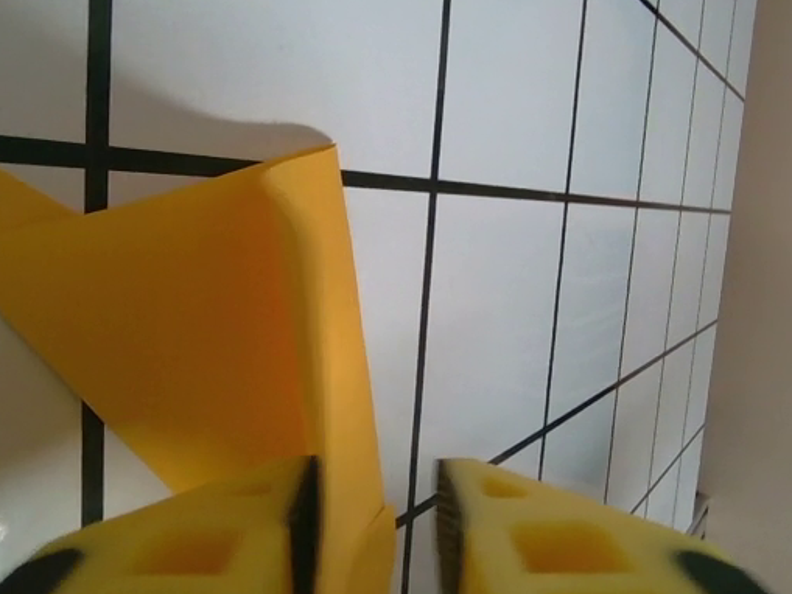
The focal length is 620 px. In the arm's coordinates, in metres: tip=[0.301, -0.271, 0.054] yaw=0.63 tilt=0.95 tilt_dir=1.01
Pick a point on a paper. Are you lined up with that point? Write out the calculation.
Paper: at (185, 303)
Where the gripper would land if lowered straight down: (239, 430)
Offset right in the image ≈ -0.009 m
Offset up in the image ≈ 0.025 m
Image right, in the arm's axes = (cos(yaw), sin(yaw)) = (cos(0.63), sin(0.63)) = (0.808, 0.589)
Image up, in the arm's axes = (-sin(yaw), cos(yaw)) = (-0.589, 0.808)
Move = offset right * image right + offset up * image up = -0.009 * (0.808, 0.589) + 0.025 * (-0.589, 0.808) = (-0.022, 0.015) m
Target = tip + move = (0.301, -0.271) + (-0.022, 0.015) = (0.279, -0.256) m
Length of the move = sqrt((-0.022)^2 + 0.015^2) = 0.027 m
Lined up (within 0.02 m)? 0.027 >= 0.02, so no
